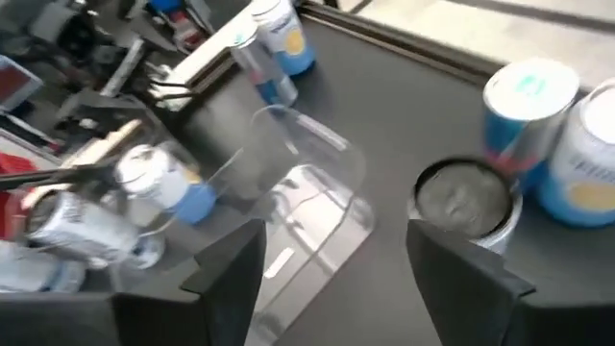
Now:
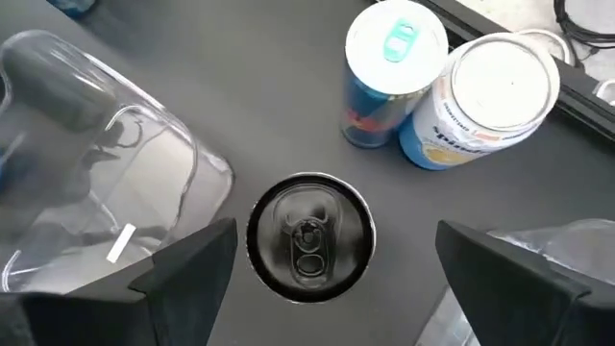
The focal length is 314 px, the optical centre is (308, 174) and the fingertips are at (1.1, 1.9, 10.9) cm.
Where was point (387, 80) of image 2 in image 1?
[523, 109]
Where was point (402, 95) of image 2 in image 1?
[535, 122]
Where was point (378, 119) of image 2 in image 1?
[514, 155]
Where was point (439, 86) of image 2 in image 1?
[572, 121]
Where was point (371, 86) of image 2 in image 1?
[508, 116]
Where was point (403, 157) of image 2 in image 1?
[545, 217]
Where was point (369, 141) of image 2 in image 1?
[508, 189]
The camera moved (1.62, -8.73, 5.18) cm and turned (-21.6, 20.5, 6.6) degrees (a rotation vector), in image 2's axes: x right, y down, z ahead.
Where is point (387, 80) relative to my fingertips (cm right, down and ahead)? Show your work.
Match in image 1: (523, 109)
Lens distortion: small
With the camera's turn undone = (523, 109) rotated by (21.6, -20.5, -6.6) degrees = (391, -29)
Shift in y = -29 − 80 = -109 px
Pixels from centre = -29 − 174 = -203 px
Depth = (focal length × move down − pixels from centre × move ahead) ÷ shift = (314 × (-8.73) − (-203) × 5.18) ÷ (-109) = (-2741.22 − (-1051.54)) ÷ (-109) = -1689.68 ÷ (-109) = 15.5 cm
Right of the camera = (x − centre x) × depth ÷ focal length = (387 − 308) × 15.5 ÷ 314 = 3.9 cm
Down from the camera = (y − centre y) × depth ÷ focal length = (80 − 174) × 15.5 ÷ 314 = -4.6 cm
Offset = (right, down, depth) − fingertips = (3.9, -4.6, 15.5) − (1.1, 1.9, 10.9) = (2.8, -6.5, 4.6) cm
Is that point where the fingertips would close? no
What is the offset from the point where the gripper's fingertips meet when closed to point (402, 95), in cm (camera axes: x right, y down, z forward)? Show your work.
Match in image 1: (535, 122)
Lens distortion: small
With the camera's turn undone = (535, 122) rotated by (21.6, -20.5, -6.6) degrees = (400, -14)
Shift in y = -14 − 95 = -109 px
Pixels from centre = -14 − 174 = -188 px
Depth = (focal length × move down − pixels from centre × move ahead) ÷ shift = (314 × (-8.73) − (-188) × 5.18) ÷ (-109) = (-2741.22 − (-973.84)) ÷ (-109) = -1767.38 ÷ (-109) = 16.2 cm
Right of the camera = (x − centre x) × depth ÷ focal length = (402 − 308) × 16.2 ÷ 314 = 4.8 cm
Down from the camera = (y − centre y) × depth ÷ focal length = (95 − 174) × 16.2 ÷ 314 = -4.1 cm
Offset = (right, down, depth) − fingertips = (4.8, -4.1, 16.2) − (1.1, 1.9, 10.9) = (3.7, -6.0, 5.3) cm
Is that point where the fingertips would close? no
